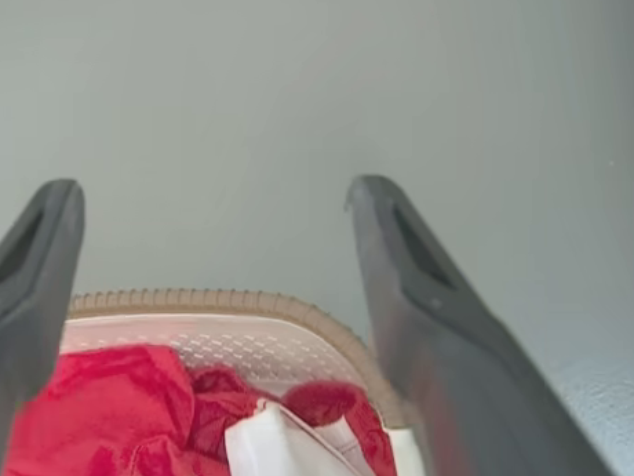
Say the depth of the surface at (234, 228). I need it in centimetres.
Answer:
I'd estimate 45.0 cm.
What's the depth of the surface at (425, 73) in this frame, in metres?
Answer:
Around 0.445 m.
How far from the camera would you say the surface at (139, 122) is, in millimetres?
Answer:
It's about 495 mm away.
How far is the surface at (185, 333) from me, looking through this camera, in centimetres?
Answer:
Depth: 35.0 cm.
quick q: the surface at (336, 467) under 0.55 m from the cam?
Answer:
yes
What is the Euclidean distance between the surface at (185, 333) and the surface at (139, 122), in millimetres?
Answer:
Approximately 210 mm.
